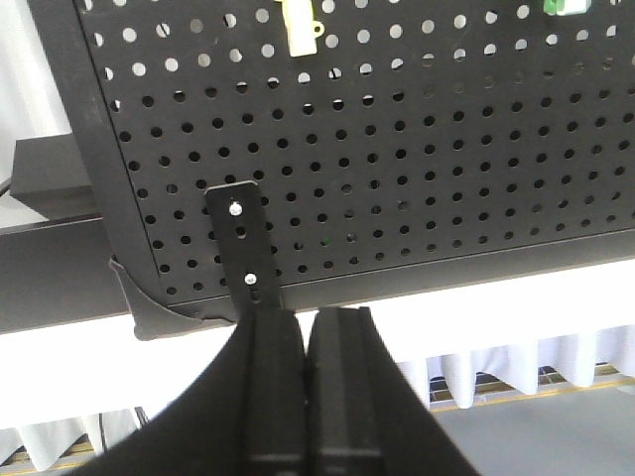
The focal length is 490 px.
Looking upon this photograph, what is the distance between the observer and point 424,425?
0.077 metres

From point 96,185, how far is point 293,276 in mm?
122

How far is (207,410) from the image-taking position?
74mm

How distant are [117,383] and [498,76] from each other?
10.95 inches

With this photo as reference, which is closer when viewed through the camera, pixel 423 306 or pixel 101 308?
pixel 423 306

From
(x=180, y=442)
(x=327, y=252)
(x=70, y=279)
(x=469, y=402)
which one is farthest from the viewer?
(x=469, y=402)

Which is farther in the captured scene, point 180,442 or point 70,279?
point 70,279

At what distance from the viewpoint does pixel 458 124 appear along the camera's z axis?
26.6cm

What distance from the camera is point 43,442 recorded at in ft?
4.063

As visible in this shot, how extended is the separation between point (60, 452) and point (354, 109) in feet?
4.489

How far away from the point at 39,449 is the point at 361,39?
137.9 cm

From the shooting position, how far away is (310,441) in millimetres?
73

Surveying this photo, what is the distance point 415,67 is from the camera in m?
0.252

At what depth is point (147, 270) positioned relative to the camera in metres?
0.286

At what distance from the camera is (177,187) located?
27.2 cm

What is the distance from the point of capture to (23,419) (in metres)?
0.295

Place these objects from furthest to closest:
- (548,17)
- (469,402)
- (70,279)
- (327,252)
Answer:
(469,402) → (70,279) → (327,252) → (548,17)

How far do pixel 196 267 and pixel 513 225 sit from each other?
0.626 feet

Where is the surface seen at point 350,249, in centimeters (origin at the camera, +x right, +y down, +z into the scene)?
(2.7, 1.9, 29.4)

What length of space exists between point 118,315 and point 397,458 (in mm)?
305

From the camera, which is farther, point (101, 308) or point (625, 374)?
point (625, 374)

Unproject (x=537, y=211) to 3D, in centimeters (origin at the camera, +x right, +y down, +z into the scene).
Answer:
(13.9, -0.4, 29.6)

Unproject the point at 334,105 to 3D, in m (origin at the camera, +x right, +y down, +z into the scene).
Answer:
(0.016, -0.060, 0.261)
